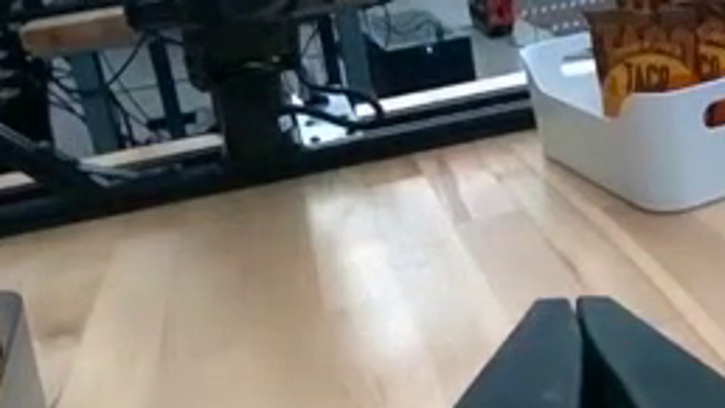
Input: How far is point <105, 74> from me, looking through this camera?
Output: approx. 214.1 cm
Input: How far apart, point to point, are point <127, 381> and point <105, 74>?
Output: approx. 174.8 cm
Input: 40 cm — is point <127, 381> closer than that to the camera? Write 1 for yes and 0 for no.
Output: 0
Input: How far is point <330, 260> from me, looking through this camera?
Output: approx. 59.3 cm
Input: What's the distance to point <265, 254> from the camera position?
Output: approx. 62.3 cm
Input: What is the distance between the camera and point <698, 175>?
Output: approx. 56.3 cm
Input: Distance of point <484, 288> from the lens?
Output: approx. 51.8 cm
